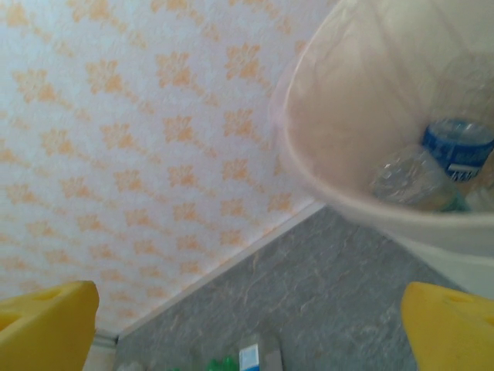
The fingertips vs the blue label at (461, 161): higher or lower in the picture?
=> lower
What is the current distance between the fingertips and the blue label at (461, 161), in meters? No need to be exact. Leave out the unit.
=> 0.31
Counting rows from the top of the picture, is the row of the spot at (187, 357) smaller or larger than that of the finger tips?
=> larger
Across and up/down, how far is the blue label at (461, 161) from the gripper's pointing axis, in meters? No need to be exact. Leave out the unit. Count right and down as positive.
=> (0.21, 0.04)
